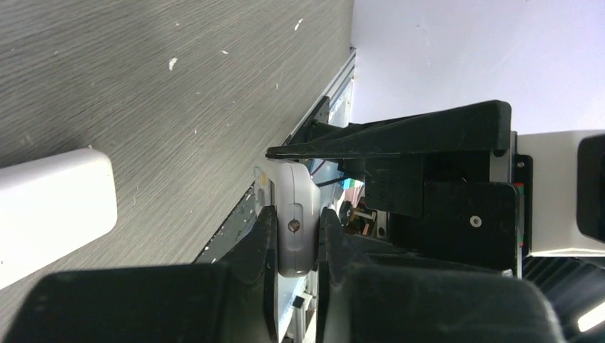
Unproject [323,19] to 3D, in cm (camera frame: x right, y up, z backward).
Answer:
(3.3, 24.3, -48.9)

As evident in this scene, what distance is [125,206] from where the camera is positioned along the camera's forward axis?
21.9 centimetres

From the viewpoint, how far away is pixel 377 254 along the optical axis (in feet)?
0.513

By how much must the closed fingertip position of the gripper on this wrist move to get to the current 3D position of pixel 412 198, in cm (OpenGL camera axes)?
(6.9, 0.3, -3.6)

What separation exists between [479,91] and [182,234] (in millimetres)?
680

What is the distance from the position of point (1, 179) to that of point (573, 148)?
25.7 centimetres

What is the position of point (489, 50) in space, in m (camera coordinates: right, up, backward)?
(0.380, 0.247, -0.620)

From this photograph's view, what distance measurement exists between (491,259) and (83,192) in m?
0.216

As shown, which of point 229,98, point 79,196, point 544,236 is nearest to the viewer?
point 544,236

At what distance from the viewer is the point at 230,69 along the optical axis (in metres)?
0.294

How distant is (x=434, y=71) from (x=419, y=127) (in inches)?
24.19

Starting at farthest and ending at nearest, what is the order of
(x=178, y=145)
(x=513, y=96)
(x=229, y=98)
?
(x=513, y=96)
(x=229, y=98)
(x=178, y=145)

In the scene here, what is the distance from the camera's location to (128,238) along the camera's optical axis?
0.230 meters

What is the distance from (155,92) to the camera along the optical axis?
21.7cm

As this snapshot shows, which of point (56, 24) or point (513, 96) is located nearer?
point (56, 24)

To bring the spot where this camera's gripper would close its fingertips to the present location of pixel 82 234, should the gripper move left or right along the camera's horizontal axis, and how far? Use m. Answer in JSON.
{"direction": "left", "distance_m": 0.122}

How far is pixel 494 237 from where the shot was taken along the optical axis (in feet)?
0.491

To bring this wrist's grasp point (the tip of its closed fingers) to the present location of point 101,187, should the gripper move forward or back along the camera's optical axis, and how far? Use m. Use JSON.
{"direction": "forward", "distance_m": 0.029}

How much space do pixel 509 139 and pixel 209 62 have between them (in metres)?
0.227

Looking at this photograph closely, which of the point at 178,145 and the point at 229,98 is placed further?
the point at 229,98

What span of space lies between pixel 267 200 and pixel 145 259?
0.561 ft

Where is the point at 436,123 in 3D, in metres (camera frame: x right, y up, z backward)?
(0.066, 0.024, -0.151)

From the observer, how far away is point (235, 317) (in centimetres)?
4.5

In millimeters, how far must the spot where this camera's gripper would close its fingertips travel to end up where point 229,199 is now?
223

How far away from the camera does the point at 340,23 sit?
0.581m

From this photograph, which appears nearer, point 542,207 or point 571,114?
point 542,207

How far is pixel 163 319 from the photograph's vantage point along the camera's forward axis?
30mm
